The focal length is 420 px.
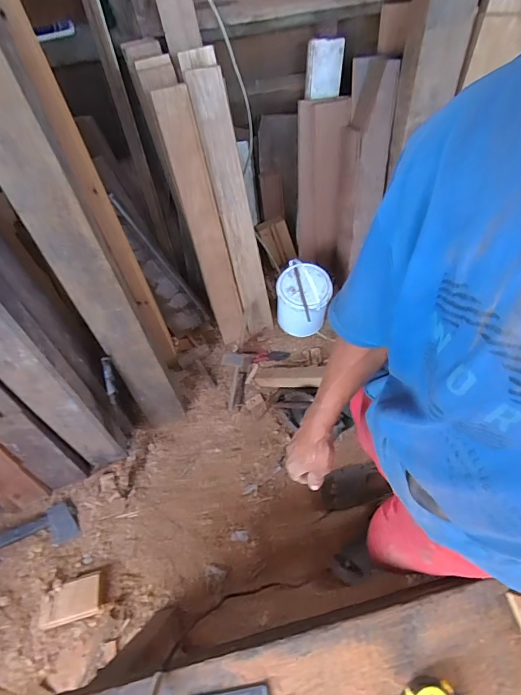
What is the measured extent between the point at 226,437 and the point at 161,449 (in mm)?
214

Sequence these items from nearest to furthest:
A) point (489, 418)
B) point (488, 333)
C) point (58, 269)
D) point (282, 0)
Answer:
1. point (488, 333)
2. point (489, 418)
3. point (58, 269)
4. point (282, 0)

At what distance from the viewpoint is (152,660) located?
0.808 metres

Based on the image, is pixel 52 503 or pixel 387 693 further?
pixel 52 503

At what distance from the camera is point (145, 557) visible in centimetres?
125.9

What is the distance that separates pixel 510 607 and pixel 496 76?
74.6 cm

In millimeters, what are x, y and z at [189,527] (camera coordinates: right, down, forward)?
(-214, 554, 1295)

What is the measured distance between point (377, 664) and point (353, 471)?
2.241 ft

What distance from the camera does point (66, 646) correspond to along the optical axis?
1.144 m

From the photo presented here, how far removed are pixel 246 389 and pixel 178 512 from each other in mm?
448

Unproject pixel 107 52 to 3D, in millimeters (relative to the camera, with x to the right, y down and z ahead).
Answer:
(-376, -731, 1089)

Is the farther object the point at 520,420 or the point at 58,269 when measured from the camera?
the point at 58,269

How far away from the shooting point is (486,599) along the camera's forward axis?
64.7 centimetres

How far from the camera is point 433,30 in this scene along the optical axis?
1.075 m

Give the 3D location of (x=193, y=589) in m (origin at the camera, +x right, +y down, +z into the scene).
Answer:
(-0.189, 0.692, 1.201)

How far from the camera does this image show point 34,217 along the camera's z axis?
85.2cm

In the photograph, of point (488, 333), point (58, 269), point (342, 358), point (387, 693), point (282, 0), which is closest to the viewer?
point (488, 333)

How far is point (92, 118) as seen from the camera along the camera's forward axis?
123.4 cm

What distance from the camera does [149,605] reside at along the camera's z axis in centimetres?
117.6

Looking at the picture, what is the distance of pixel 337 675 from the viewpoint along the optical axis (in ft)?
2.077

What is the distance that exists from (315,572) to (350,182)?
4.137 feet

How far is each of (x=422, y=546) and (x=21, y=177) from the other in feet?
3.122

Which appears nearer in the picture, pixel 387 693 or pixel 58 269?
pixel 387 693
